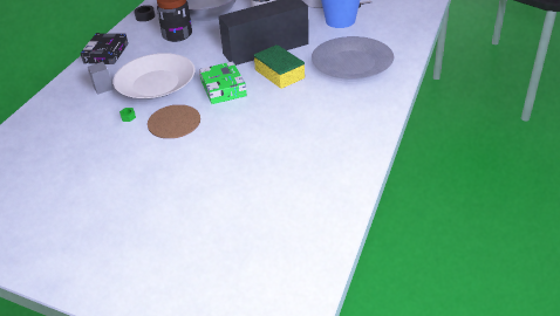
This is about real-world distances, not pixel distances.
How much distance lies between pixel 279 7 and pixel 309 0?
0.19 meters

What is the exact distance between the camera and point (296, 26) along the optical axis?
3.909ft

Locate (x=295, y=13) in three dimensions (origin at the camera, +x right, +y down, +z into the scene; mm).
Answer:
(32, -286, 1172)

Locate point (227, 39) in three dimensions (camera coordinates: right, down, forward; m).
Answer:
(-0.102, -0.233, 1.153)

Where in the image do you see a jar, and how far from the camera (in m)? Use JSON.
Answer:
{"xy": [173, 15], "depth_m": 1.224}

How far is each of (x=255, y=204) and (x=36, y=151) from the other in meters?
0.41

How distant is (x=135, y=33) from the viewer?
1.31 m

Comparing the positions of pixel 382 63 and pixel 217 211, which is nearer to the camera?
pixel 217 211

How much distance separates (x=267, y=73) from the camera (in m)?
1.12

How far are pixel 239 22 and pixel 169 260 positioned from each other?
0.52m

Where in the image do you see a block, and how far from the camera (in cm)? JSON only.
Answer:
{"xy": [264, 28], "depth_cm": 116.1}

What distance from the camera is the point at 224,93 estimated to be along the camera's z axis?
42.40 inches

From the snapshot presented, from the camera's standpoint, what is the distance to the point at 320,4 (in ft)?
4.39

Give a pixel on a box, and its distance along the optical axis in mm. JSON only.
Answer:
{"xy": [104, 48], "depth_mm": 1213}

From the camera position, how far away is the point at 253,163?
95.6 centimetres

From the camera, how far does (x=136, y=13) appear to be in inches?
53.08

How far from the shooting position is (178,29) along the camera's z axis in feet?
4.09

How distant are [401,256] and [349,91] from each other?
0.83 meters
